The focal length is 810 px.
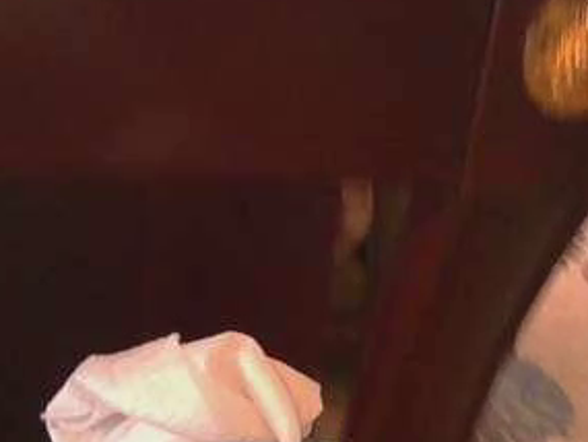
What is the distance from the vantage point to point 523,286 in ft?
1.296

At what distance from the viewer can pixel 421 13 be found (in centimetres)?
29.8

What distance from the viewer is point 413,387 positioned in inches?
16.50

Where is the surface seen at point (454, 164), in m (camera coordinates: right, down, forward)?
(0.064, -0.022, 0.330)

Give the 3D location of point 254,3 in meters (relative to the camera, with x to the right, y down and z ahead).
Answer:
(-0.014, -0.075, 0.284)

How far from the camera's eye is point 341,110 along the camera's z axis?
309 mm

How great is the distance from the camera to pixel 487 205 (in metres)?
0.360

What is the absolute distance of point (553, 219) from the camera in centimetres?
37.5

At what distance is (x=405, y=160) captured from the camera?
32.4cm

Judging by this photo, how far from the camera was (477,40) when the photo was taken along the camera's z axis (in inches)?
12.07

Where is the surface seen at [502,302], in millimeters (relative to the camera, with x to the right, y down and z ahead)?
(100, 40, 396)

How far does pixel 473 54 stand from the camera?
309 mm
